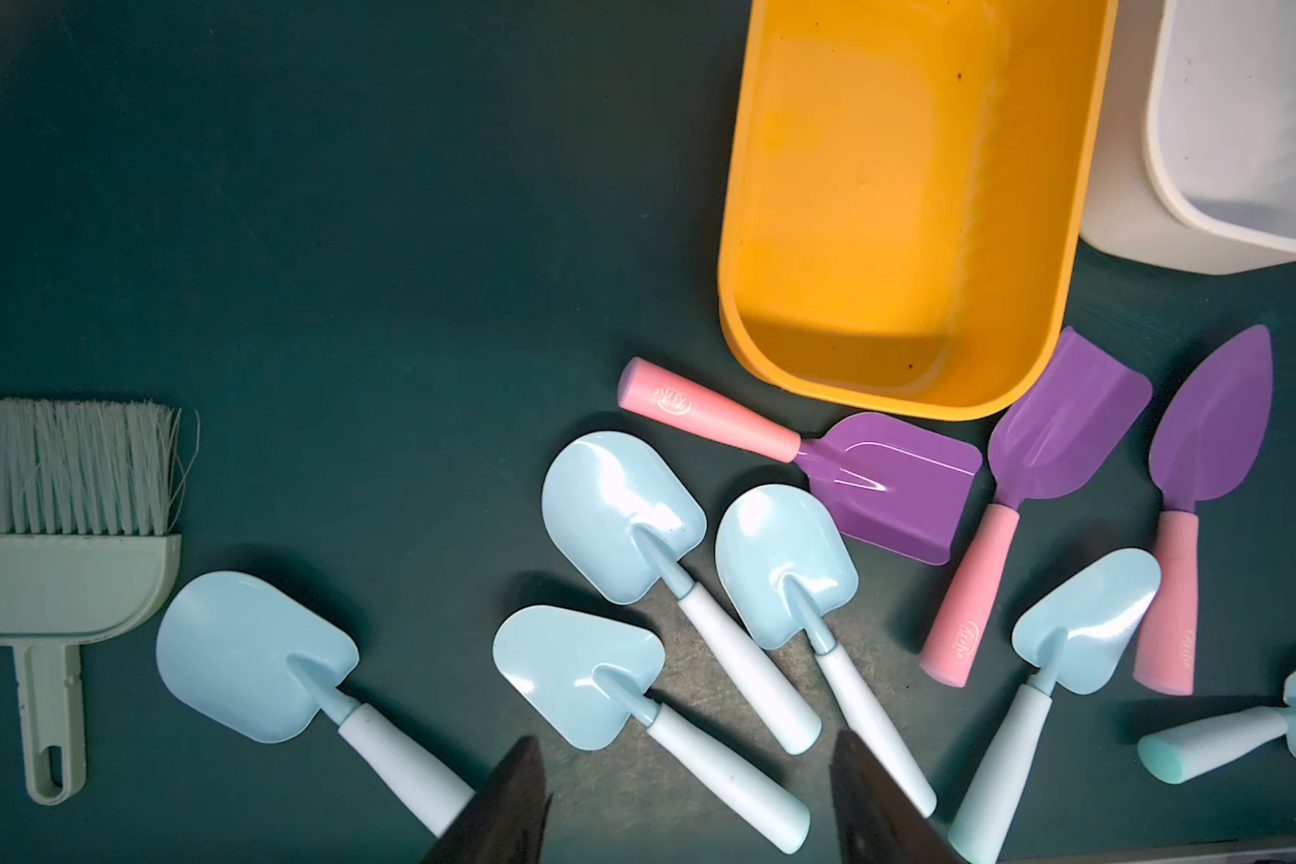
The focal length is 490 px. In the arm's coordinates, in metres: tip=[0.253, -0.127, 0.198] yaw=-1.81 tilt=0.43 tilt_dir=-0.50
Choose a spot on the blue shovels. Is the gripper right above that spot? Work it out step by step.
Blue shovels: pixel (621, 510)
Going straight down, the gripper lands at: (653, 525)
Gap right in the picture ≈ -0.018 m
Gap up in the picture ≈ 0.009 m
Picture right, in the arm's axes = (cos(yaw), sin(yaw)) = (cos(-1.81), sin(-1.81)) = (-0.237, -0.972)
Picture up, in the arm's axes = (-sin(yaw), cos(yaw)) = (0.972, -0.237)
Move = gap right * picture right + gap up * picture up = -0.018 * (-0.237, -0.972) + 0.009 * (0.972, -0.237) = (0.013, 0.015) m
Goal = tip + move = (0.253, -0.127) + (0.013, 0.015) = (0.266, -0.112) m
Distance to move = sqrt(0.013^2 + 0.015^2) = 0.01985 m
Lined up (within 0.02 m)? 0.01985 < 0.02, so yes
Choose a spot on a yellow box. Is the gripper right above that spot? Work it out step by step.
Yellow box: pixel (905, 405)
Going straight down, the gripper lands at: (653, 525)
Gap right in the picture ≈ 0.114 m
Gap up in the picture ≈ 0.061 m
Picture right, in the arm's axes = (cos(yaw), sin(yaw)) = (cos(-1.81), sin(-1.81)) = (-0.237, -0.972)
Picture up, in the arm's axes = (-sin(yaw), cos(yaw)) = (0.972, -0.237)
Move = gap right * picture right + gap up * picture up = 0.114 * (-0.237, -0.972) + 0.061 * (0.972, -0.237) = (0.032, -0.125) m
Goal = tip + move = (0.253, -0.127) + (0.032, -0.125) = (0.285, -0.252) m
Distance to move = sqrt(0.032^2 + (-0.125)^2) = 0.129 m
Lined up (within 0.02 m)? 0.129 >= 0.02, so no
